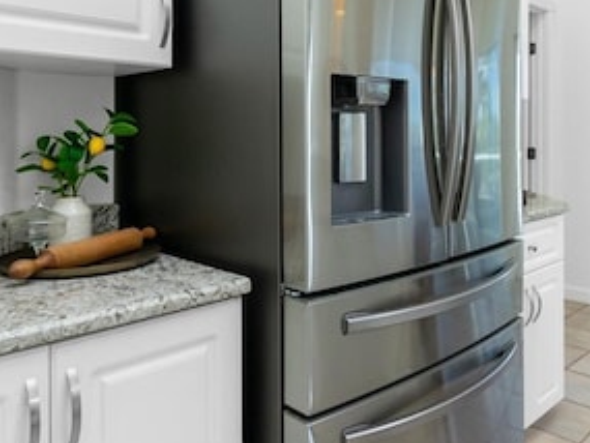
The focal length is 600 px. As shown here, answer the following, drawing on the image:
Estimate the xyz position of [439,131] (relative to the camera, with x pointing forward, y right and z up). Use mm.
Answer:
(1446, 361, 225)

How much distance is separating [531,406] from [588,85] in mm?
2737

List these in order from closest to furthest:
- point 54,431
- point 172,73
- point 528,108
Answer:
point 54,431
point 172,73
point 528,108

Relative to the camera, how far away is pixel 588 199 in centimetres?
428

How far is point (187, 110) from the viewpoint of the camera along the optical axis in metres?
1.55

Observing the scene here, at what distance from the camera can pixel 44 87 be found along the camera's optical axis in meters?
1.71

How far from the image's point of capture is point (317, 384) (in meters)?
1.32

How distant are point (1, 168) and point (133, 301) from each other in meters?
0.66

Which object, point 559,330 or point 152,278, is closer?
point 152,278

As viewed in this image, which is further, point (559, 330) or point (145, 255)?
point (559, 330)

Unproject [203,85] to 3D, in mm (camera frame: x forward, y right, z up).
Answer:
(1492, -224, 343)

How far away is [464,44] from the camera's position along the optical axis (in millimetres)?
1454

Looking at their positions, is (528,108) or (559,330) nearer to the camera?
(559,330)

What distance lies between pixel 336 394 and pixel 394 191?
0.48 metres

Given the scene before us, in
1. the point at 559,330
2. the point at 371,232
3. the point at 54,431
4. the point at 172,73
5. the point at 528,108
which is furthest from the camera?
the point at 528,108

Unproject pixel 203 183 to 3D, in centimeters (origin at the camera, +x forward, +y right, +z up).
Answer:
(152, -22, 10)

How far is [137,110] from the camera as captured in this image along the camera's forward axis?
1739mm

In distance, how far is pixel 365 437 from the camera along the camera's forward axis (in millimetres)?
1392

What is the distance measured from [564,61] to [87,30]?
12.9 feet

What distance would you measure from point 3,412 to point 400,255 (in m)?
0.83

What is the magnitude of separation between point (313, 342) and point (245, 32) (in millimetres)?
704

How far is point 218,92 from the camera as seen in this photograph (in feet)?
4.76

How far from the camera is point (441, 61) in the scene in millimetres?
1439
